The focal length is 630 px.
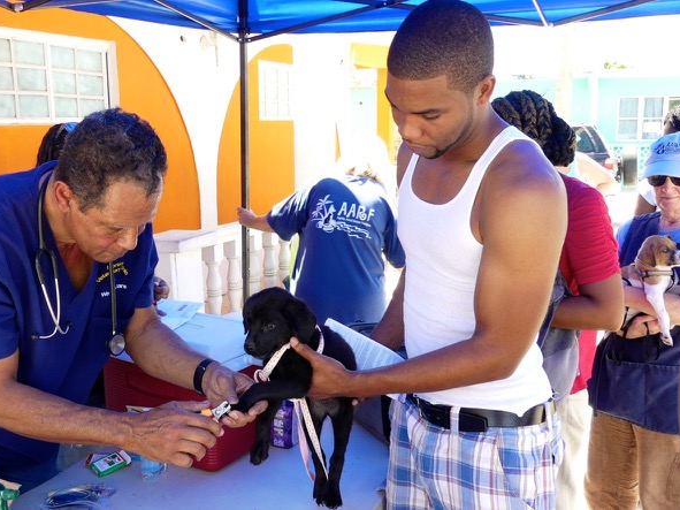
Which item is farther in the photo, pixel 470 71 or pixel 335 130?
pixel 335 130

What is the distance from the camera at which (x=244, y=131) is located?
4.62 metres

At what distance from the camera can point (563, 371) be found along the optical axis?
2418mm

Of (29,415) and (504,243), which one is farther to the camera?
(29,415)

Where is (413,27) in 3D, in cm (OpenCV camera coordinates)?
(18, -55, 154)

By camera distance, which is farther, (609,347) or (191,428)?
(609,347)

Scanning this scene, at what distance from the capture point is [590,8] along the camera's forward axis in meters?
4.18

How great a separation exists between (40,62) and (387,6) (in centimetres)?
380

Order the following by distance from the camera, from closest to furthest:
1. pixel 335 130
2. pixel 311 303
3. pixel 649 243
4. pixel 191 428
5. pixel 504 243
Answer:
pixel 504 243
pixel 191 428
pixel 649 243
pixel 311 303
pixel 335 130

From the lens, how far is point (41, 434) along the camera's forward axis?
172cm

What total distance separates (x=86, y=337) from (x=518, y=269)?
139 centimetres

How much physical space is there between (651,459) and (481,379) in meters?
1.61

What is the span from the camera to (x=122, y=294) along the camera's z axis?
2143mm

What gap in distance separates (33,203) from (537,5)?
3234mm

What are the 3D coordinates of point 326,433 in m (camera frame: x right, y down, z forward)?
(-0.05, 0.66, 2.35)

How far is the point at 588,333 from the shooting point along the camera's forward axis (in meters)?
2.71

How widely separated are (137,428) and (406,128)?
1066 millimetres

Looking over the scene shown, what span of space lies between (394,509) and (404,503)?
0.04m

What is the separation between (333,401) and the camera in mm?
1933

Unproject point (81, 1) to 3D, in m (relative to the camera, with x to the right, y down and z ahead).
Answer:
(-1.46, -1.42, 3.57)

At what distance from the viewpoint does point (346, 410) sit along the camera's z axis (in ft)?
6.36

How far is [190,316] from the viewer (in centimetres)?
269

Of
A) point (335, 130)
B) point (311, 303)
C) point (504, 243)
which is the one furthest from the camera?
point (335, 130)
